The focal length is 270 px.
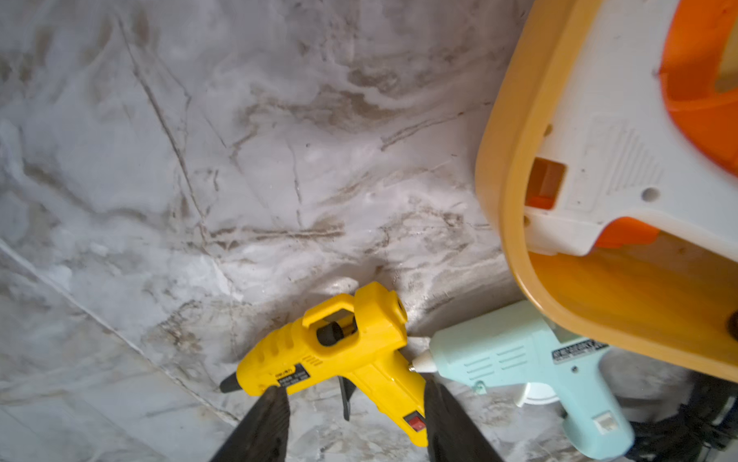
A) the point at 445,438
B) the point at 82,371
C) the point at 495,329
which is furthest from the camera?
the point at 82,371

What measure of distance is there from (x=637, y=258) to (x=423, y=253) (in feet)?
0.35

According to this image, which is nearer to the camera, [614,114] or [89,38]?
[614,114]

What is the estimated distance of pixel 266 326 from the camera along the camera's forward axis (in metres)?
0.17

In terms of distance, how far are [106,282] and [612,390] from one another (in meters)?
0.33

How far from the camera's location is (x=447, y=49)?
0.12 meters

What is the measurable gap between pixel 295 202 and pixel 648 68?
139mm

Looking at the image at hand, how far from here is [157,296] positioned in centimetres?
16.9

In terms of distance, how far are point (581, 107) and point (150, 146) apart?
18.6 cm

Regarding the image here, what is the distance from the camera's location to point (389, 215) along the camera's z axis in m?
0.15

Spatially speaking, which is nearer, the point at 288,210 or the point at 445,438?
the point at 445,438

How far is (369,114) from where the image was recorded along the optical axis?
0.13 meters

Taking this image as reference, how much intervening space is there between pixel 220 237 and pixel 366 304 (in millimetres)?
92

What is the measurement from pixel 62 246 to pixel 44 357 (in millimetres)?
98

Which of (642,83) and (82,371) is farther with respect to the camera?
(82,371)

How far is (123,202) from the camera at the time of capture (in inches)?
5.90

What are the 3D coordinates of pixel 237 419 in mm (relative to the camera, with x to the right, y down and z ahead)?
(-101, 135, 200)

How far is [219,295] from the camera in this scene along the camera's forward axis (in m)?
0.17

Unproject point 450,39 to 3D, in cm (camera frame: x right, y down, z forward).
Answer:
(3.5, -7.7, 12.4)

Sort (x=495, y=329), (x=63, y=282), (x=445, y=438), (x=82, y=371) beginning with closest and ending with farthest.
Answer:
(x=445, y=438), (x=495, y=329), (x=63, y=282), (x=82, y=371)

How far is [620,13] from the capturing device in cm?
8.2

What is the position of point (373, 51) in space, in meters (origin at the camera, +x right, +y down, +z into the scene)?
(0.002, -0.074, 0.125)

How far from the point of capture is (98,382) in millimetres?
194
